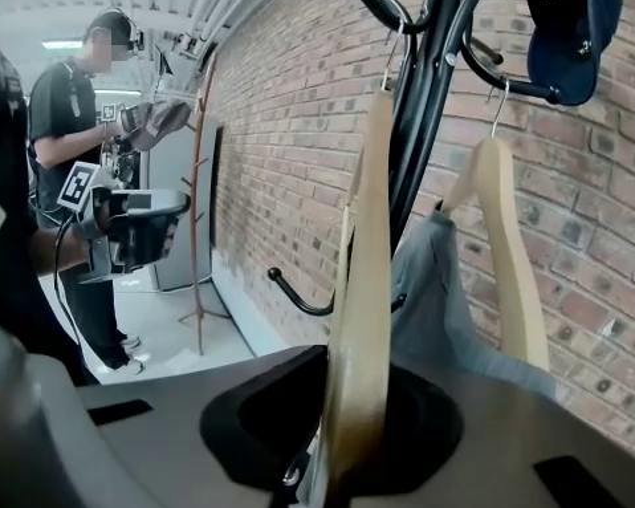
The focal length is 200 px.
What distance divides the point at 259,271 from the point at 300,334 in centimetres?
43.5

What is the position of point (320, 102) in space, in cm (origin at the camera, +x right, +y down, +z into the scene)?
(0.0, -53.7, 60.8)

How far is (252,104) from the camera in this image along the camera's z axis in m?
1.003

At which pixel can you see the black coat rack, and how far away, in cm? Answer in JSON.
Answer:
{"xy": [430, 109], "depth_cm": 13.1}

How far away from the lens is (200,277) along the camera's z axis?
6.065ft

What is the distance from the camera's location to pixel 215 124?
1.359m

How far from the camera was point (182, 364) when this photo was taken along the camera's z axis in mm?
1089

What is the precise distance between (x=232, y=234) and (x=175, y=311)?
0.842 metres

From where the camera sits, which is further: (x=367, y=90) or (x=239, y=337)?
(x=239, y=337)

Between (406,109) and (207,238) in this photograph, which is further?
(207,238)

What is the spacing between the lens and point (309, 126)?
666mm

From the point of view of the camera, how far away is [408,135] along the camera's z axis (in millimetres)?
151

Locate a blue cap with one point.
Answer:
[570,16]

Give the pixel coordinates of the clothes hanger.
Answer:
(365, 296)

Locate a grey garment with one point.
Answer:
(438, 307)

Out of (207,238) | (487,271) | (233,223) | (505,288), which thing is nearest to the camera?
(505,288)

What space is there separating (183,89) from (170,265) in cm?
350.0

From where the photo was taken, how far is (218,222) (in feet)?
5.491

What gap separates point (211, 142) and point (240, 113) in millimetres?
440

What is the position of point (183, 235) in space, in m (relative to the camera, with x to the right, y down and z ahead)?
(-1.154, -0.151, 1.573)

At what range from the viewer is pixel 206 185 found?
154.5 cm
